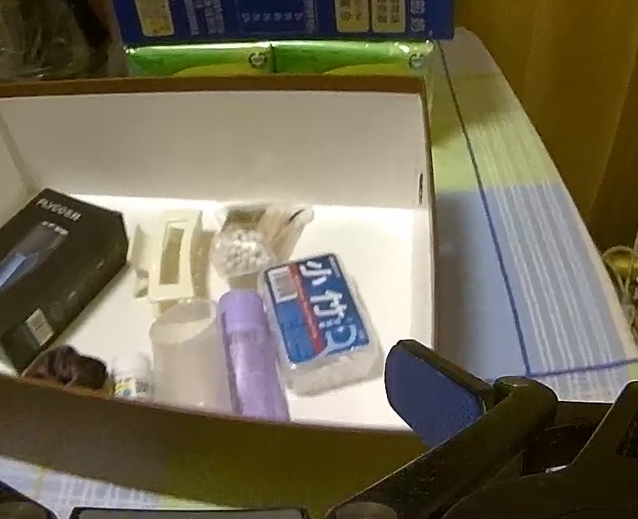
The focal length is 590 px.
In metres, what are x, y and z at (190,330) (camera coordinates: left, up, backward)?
(0.078, -0.044, -0.362)

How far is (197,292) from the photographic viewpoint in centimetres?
39.8

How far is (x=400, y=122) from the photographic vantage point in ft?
1.323

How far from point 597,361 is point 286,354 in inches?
8.17

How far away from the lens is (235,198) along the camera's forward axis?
1.543 ft

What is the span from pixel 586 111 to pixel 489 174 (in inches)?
16.05

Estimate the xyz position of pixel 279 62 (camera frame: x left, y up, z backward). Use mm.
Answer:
(29, 161, -475)

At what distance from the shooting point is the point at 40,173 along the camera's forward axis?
0.476 meters

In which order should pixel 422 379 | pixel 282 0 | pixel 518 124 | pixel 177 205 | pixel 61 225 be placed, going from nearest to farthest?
pixel 422 379
pixel 61 225
pixel 282 0
pixel 177 205
pixel 518 124

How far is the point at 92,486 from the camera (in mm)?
318

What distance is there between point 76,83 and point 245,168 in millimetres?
143

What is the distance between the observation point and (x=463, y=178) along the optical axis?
49.1cm

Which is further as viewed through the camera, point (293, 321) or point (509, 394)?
point (293, 321)

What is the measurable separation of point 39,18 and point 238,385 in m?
0.352

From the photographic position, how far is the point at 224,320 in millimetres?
370

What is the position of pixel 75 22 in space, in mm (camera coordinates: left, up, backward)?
(209, 209, -468)

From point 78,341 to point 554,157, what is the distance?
2.364 feet

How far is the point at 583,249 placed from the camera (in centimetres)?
43.3

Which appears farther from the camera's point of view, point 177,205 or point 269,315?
point 177,205

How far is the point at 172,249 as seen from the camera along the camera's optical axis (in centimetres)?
41.0

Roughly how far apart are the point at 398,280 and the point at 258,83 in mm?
166

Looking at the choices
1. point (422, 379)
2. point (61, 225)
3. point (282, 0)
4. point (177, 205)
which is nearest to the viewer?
point (422, 379)

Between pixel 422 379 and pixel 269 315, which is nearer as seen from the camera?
pixel 422 379
